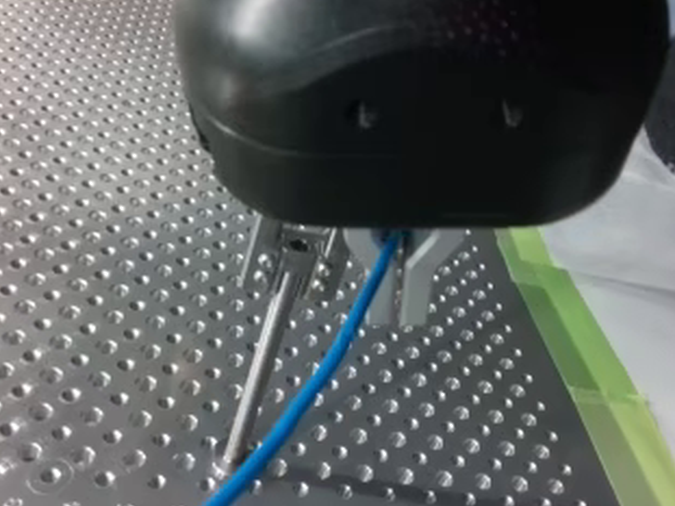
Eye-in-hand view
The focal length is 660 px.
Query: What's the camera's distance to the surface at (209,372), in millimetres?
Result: 321
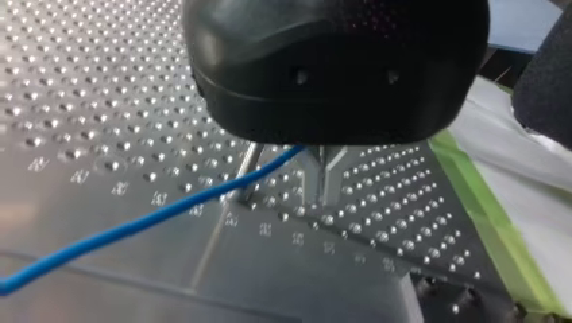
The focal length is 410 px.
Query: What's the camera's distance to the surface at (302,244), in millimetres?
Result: 234
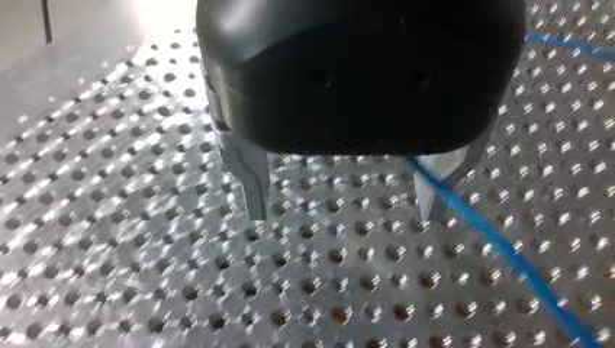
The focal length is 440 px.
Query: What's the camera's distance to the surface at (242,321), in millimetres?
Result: 206
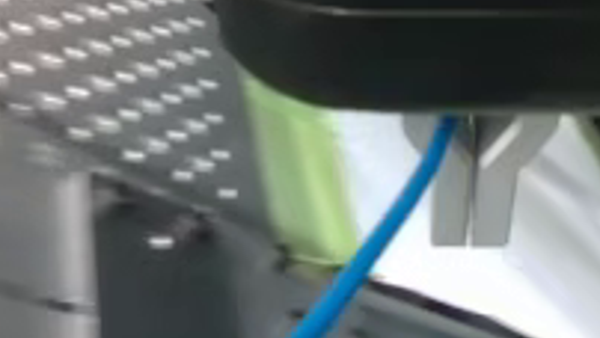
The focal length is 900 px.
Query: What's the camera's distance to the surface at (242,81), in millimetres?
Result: 403
